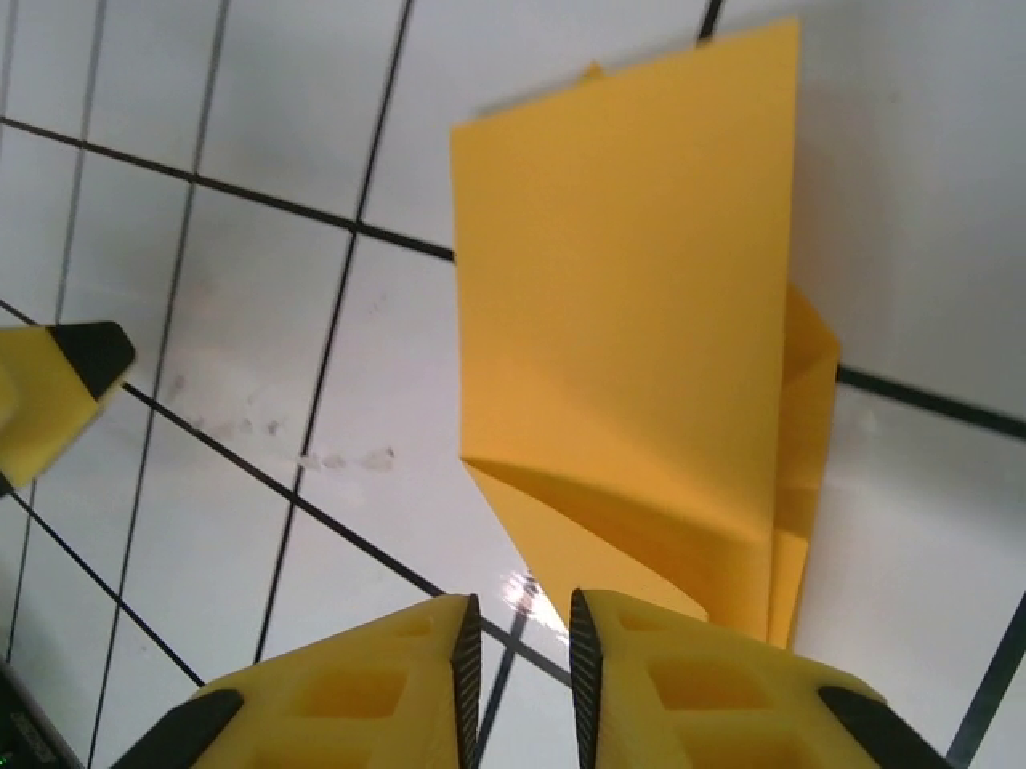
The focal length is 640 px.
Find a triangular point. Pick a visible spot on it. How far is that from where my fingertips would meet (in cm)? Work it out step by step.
Where the fingertips would meet: at (526, 624), depth ≈ 9.3 cm
Triangular point: at (642, 354), depth ≈ 15.0 cm
Forward = object depth - fingertip depth = 15.0 - 9.3 = 5.7 cm
Right of the fingertips ≈ 2.9 cm
Down from the fingertips ≈ -4.3 cm
Straight-line distance = sqrt(forward^2 + right^2 + down^2) = sqrt(5.7^2 + 2.9^2 + (-4.3)^2) = 7.7 cm
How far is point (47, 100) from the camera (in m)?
0.330
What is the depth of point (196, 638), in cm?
26.8
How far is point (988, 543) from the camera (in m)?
0.123
